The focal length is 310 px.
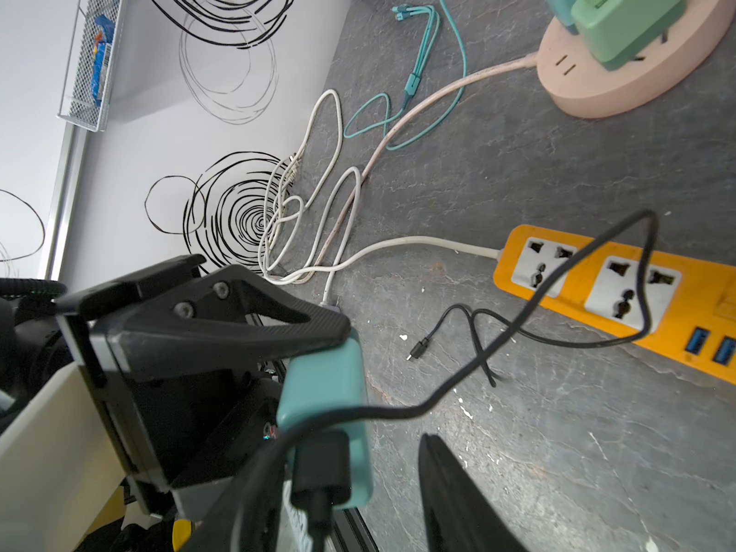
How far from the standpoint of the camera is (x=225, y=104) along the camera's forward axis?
2.082 ft

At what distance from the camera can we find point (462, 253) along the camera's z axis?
313 millimetres

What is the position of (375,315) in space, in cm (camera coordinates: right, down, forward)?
(0.8, 4.7, 39.2)

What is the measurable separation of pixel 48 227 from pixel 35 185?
0.237 feet

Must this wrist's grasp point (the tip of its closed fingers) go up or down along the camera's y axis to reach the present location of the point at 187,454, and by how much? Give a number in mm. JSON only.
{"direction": "down", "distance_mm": 22}

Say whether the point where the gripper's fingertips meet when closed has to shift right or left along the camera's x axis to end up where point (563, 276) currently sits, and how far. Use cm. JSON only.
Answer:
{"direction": "right", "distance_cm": 13.5}

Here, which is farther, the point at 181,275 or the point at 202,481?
the point at 181,275

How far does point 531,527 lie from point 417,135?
1.213ft

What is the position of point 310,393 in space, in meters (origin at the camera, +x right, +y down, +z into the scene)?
(-0.018, 0.034, 0.094)

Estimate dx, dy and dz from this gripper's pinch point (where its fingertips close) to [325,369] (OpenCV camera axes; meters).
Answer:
(-0.007, -0.021, 0.007)

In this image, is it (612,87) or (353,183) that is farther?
(353,183)

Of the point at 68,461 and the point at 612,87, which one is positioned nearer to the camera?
the point at 68,461

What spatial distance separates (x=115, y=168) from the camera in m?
0.573

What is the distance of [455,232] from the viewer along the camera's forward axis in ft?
1.062

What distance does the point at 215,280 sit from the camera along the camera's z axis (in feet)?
0.447

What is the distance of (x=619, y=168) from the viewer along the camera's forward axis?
22.7cm

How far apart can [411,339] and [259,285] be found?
23.0 cm

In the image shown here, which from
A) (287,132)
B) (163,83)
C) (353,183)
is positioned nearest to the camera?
(353,183)

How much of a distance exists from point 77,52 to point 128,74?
0.349 feet

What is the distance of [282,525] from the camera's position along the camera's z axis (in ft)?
1.466

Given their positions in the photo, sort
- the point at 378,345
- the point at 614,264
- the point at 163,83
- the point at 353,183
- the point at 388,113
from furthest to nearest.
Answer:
the point at 163,83, the point at 353,183, the point at 388,113, the point at 378,345, the point at 614,264

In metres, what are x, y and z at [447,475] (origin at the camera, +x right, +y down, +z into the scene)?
(0.019, 0.045, 0.076)

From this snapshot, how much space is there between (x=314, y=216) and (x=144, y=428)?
491 millimetres

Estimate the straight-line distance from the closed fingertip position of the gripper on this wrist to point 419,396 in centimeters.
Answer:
23.9

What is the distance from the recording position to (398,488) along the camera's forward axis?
0.316 m

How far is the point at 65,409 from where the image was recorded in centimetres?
10.4

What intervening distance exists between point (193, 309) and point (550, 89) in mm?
285
